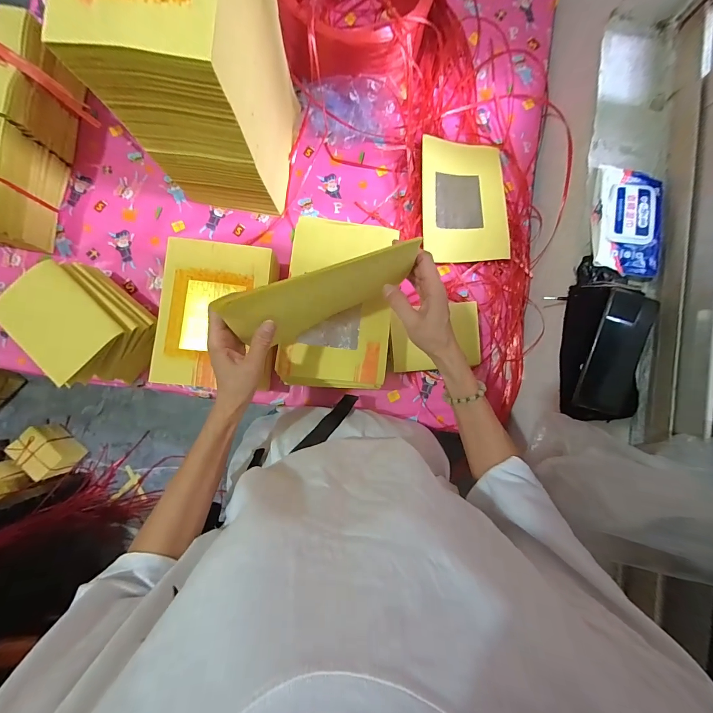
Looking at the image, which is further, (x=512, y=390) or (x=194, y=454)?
(x=512, y=390)

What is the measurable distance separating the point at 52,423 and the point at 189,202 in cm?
119.9

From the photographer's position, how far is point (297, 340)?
495mm

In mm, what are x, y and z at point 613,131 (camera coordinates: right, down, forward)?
(404, -353, 527)

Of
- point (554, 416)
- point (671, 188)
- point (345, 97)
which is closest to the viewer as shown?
point (554, 416)

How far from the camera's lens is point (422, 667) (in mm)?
162

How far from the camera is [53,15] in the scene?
1.033 ft

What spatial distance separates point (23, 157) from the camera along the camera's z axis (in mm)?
521

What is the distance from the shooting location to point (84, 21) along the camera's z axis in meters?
0.31

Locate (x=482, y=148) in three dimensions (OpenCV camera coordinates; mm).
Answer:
(241, -398, 641)

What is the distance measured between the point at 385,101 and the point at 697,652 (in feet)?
3.02

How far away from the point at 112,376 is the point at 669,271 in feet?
2.77

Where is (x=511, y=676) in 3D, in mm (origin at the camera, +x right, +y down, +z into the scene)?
(77, 158, 165)

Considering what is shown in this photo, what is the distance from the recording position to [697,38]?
1.612 feet

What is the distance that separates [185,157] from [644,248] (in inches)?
26.54

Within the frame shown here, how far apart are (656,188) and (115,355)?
849 mm

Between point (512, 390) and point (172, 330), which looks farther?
point (512, 390)

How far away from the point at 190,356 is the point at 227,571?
0.38 metres

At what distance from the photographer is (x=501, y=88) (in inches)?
25.84

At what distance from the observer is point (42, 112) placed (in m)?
0.53

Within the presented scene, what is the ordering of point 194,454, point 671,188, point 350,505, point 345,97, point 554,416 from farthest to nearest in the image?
point 345,97, point 671,188, point 554,416, point 194,454, point 350,505

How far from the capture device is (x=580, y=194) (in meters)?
0.54

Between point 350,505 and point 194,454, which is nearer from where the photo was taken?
point 350,505
